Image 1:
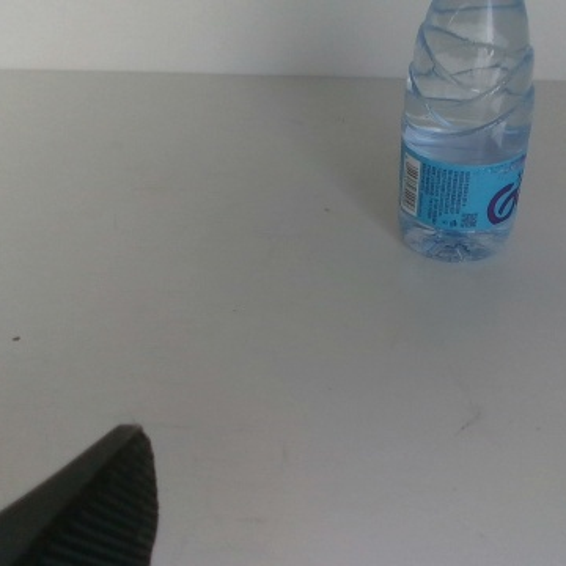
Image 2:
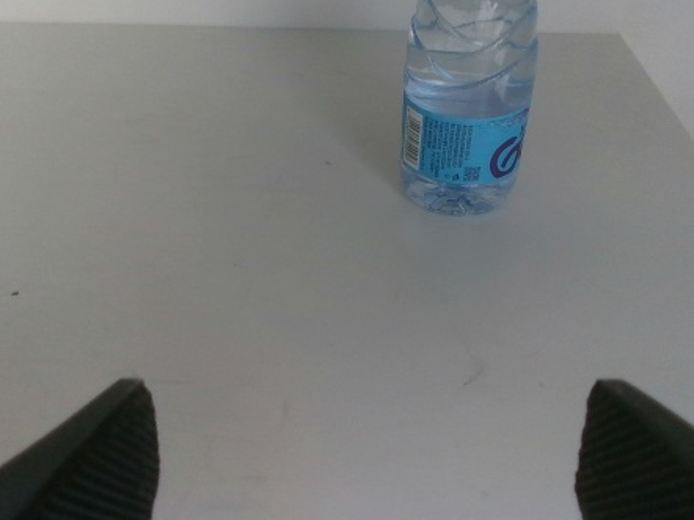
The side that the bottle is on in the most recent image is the right.
